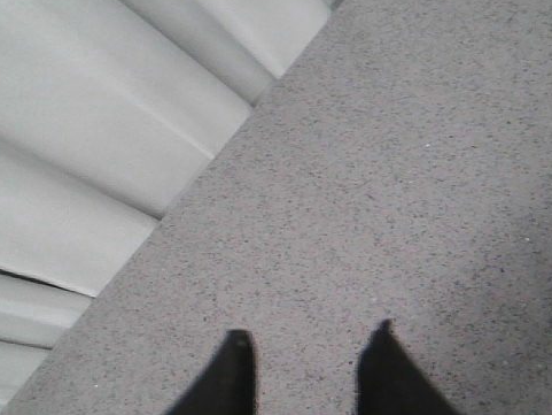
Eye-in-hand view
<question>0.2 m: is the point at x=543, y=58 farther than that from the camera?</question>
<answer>Yep.</answer>
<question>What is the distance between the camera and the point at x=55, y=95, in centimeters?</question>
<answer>About 47.7 cm.</answer>
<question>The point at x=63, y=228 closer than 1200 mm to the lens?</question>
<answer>Yep.</answer>
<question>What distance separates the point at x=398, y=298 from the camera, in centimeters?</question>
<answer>About 43.5 cm.</answer>
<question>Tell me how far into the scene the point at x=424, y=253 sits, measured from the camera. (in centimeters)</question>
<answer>About 43.8 cm.</answer>
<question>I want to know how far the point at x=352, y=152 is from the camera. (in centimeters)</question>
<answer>About 51.0 cm.</answer>
